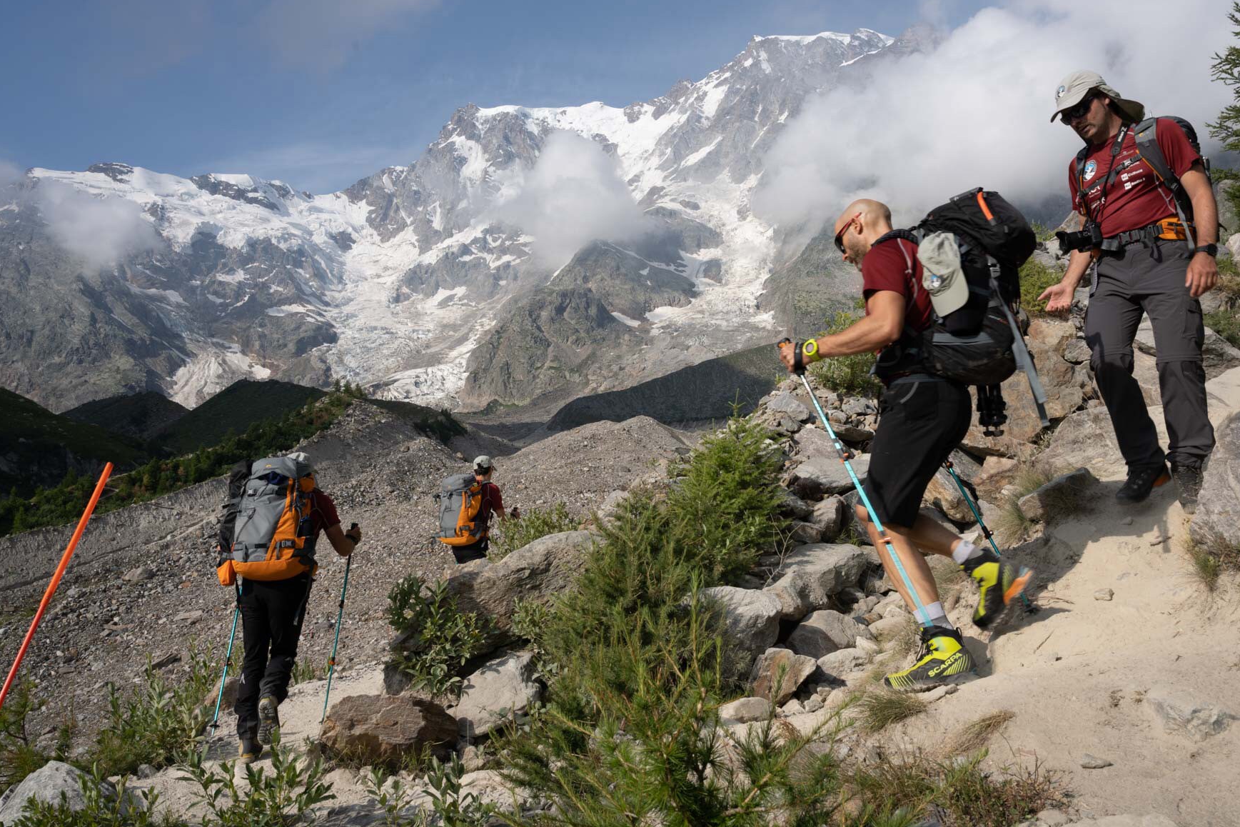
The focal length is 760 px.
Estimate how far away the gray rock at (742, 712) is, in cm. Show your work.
Endpoints: (718, 712), (773, 707)
Actual size ≈ 33.9 cm
Apparent size = √((773 - 718)² + (712 - 707)²) = 55 px
Distance from the camera = focal length · actual size / apparent size = 760 · 33.9 / 55 = 468.4 cm
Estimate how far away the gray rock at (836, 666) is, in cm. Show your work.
Endpoints: (817, 661), (868, 663)
Actual size ≈ 35.1 cm
Apparent size = √((868 - 817)² + (663 - 661)²) = 51 px
Distance from the camera = focal length · actual size / apparent size = 760 · 35.1 / 51 = 523.1 cm
